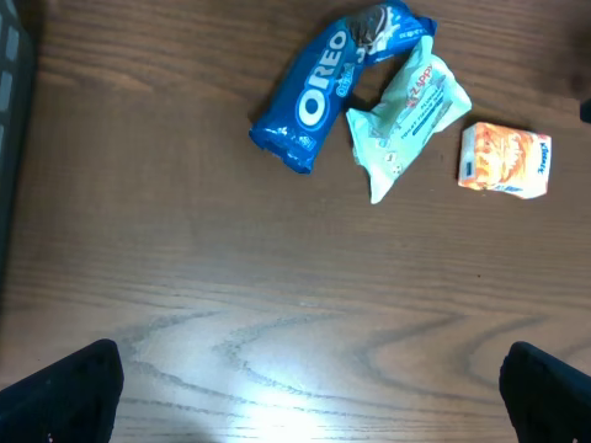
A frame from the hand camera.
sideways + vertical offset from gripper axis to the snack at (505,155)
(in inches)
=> 6.7 in right, 1.1 in down
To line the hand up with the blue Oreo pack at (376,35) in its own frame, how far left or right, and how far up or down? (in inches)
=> 2.1 in right, 2.6 in up
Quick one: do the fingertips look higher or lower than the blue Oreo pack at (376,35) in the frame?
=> Lower
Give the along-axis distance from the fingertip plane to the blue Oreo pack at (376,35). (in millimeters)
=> Around 280 mm
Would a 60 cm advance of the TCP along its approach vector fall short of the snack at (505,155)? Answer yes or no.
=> No
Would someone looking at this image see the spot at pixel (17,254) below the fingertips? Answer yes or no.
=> No
